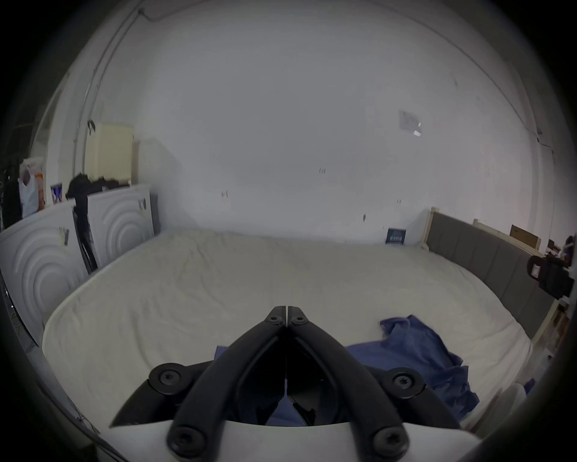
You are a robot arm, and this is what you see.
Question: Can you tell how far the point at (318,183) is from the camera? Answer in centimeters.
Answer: The depth is 108.4cm.

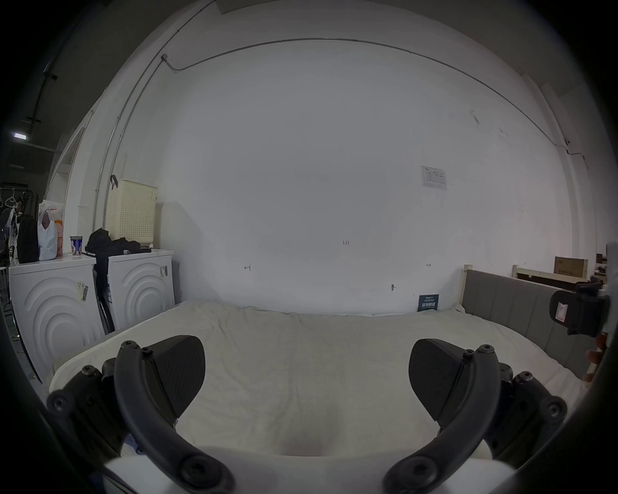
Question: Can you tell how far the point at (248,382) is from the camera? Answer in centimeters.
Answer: The depth is 45.6cm.

